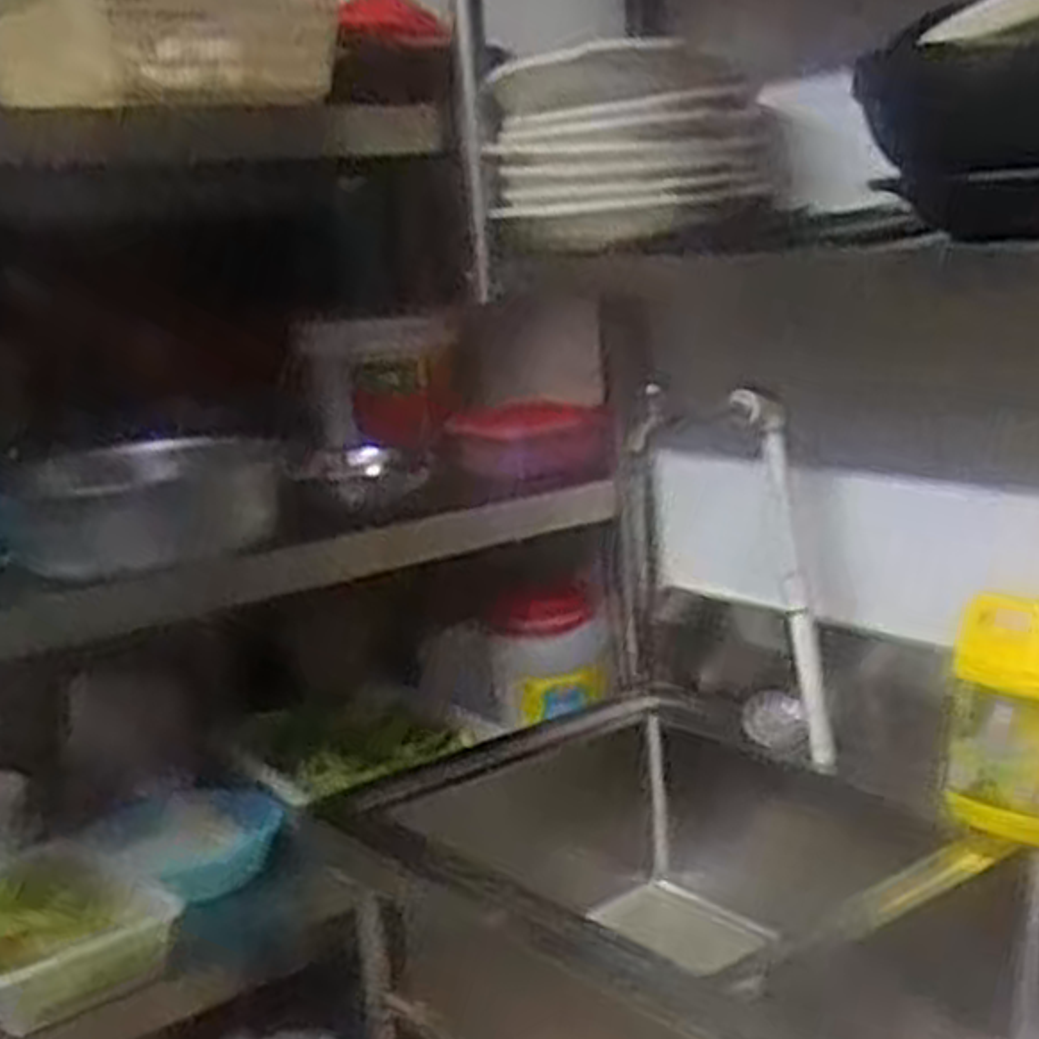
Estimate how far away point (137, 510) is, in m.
1.35
